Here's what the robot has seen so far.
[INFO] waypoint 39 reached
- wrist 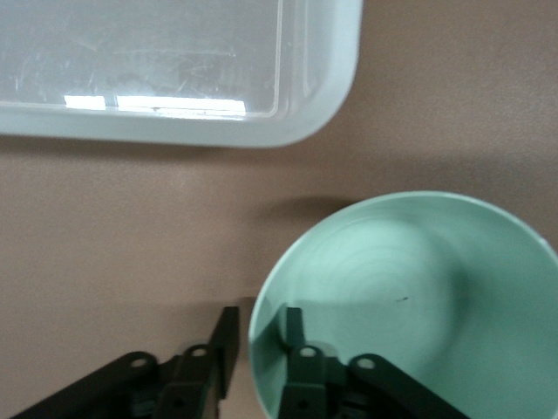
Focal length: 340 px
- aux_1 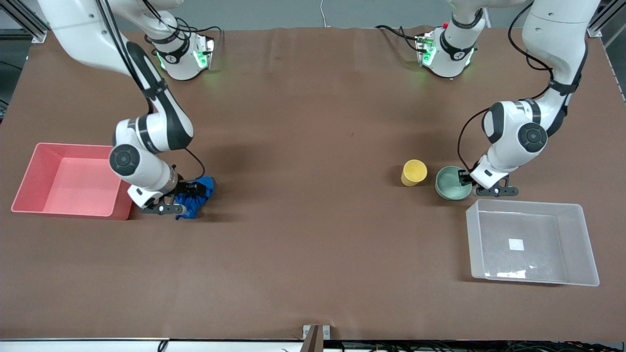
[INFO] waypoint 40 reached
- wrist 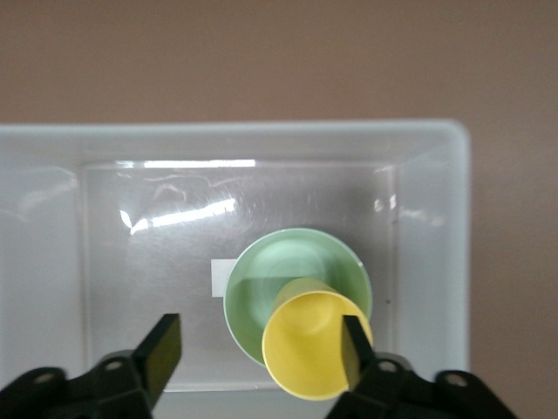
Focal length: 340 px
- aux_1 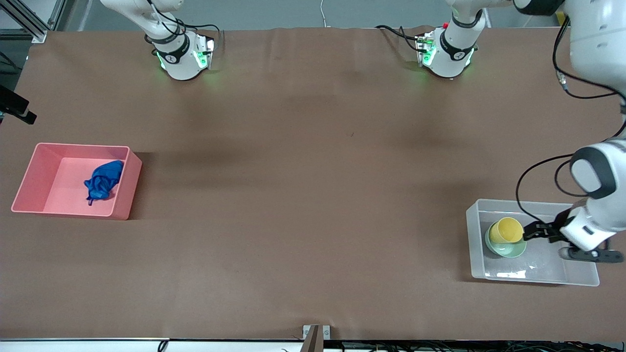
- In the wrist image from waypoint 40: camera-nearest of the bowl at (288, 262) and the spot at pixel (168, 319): spot at pixel (168, 319)
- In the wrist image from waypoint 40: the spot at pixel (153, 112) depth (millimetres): 316
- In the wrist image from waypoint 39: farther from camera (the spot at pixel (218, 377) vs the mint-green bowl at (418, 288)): mint-green bowl at (418, 288)
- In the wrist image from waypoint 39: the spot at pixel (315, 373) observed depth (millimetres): 107
